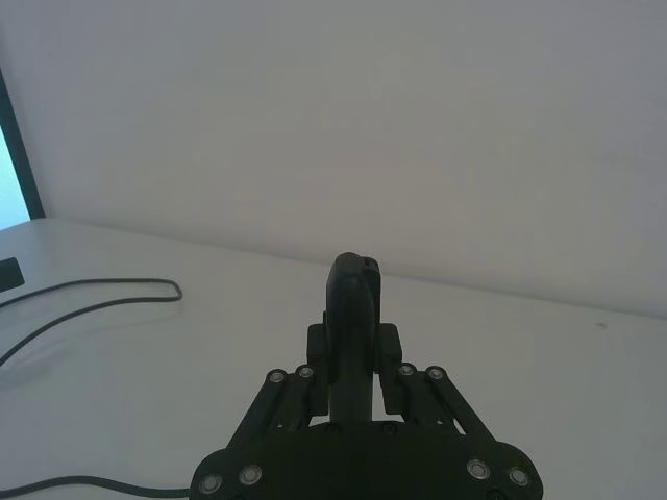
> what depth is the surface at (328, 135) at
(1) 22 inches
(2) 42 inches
1
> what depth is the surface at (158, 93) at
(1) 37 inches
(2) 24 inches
2
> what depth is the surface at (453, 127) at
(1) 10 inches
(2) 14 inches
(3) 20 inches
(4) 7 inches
3
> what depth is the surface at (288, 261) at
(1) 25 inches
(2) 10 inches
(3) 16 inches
1
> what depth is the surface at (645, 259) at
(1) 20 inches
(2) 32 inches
1
